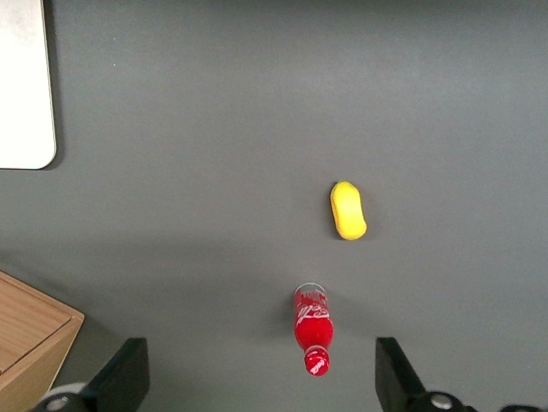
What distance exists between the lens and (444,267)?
0.609m

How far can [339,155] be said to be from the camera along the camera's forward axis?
1.904 ft

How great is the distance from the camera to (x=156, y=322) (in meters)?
0.637

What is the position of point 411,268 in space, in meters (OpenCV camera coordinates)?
(0.219, 0.100, 0.610)

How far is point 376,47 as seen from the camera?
55.2 centimetres

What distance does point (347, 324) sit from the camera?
2.068 feet

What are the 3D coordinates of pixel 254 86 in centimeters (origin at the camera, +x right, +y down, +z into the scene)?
(-2.8, -17.3, 56.5)

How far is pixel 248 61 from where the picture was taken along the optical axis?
0.559m

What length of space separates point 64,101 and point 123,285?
0.295 meters

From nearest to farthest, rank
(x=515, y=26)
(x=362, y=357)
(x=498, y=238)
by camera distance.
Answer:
(x=515, y=26) < (x=498, y=238) < (x=362, y=357)

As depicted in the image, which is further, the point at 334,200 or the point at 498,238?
the point at 498,238

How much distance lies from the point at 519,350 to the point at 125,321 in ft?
2.163

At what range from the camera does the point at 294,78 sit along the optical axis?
0.562 m

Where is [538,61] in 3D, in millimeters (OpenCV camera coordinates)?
(383, -209, 550)

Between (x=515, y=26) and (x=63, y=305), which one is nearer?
(x=515, y=26)

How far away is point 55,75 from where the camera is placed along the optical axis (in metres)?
0.569

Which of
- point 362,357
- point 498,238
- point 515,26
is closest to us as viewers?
point 515,26

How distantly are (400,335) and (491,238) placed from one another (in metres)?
0.212

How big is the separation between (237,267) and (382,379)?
0.500 meters

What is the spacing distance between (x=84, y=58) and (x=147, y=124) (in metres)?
0.126

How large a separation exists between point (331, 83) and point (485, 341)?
489 mm

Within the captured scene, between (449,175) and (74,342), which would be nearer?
(449,175)

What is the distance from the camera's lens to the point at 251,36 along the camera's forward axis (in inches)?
21.77
